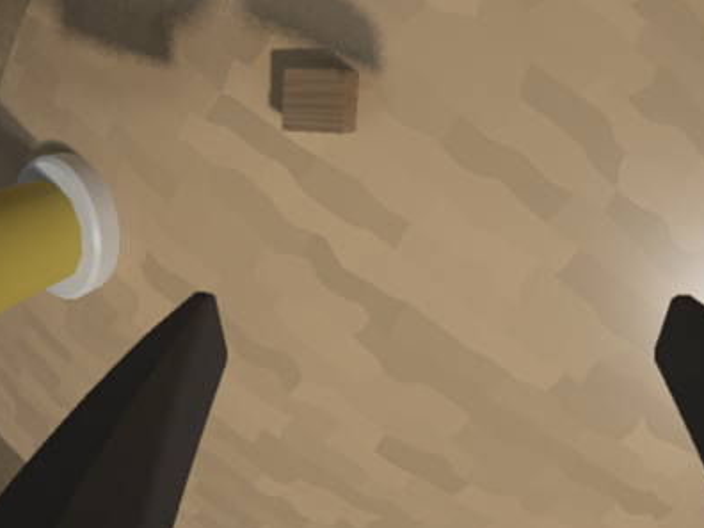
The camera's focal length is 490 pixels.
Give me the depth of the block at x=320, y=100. ~19.4 cm
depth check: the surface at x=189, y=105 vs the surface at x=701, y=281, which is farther the surface at x=189, y=105
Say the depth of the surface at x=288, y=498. ~30.2 cm
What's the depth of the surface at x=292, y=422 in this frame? ~27.8 cm
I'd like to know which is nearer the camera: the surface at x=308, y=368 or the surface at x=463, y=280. the surface at x=463, y=280
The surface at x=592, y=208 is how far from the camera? ~19.8 cm
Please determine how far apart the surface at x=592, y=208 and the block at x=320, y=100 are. ~12.9 cm
